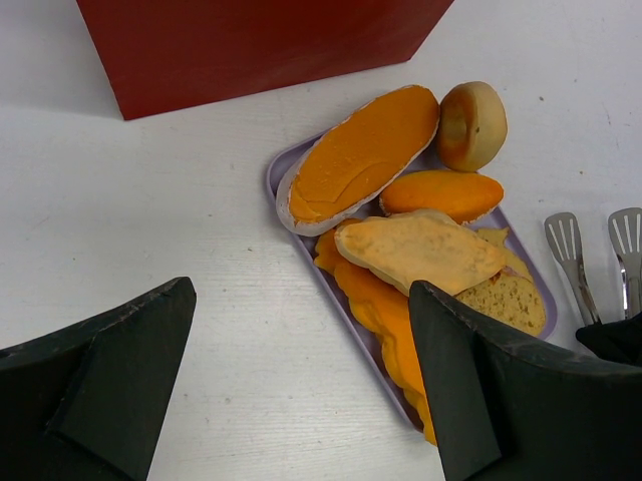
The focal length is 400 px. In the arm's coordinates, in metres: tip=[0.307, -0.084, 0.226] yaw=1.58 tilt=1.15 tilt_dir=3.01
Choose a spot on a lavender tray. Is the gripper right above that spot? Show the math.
Lavender tray: at (368, 345)
Going straight down, the gripper lands at: (237, 319)
Gap right in the image ≈ 0.122 m
Gap up in the image ≈ -0.022 m
Image right, in the arm's axes = (cos(yaw), sin(yaw)) = (cos(1.58), sin(1.58)) = (-0.009, 1.000)
Image up, in the arm's axes = (-sin(yaw), cos(yaw)) = (-1.000, -0.009)
Move = gap right · image right + gap up · image up = 0.122 · (-0.009, 1.000) + (-0.022) · (-1.000, -0.009) = (0.021, 0.122) m
New position = tip + move = (0.307, -0.084) + (0.021, 0.122) = (0.328, 0.038) m
Distance to move = √(0.021² + 0.122²) = 0.124 m
Lined up (within 0.02 m)? 0.124 ≥ 0.02, so no
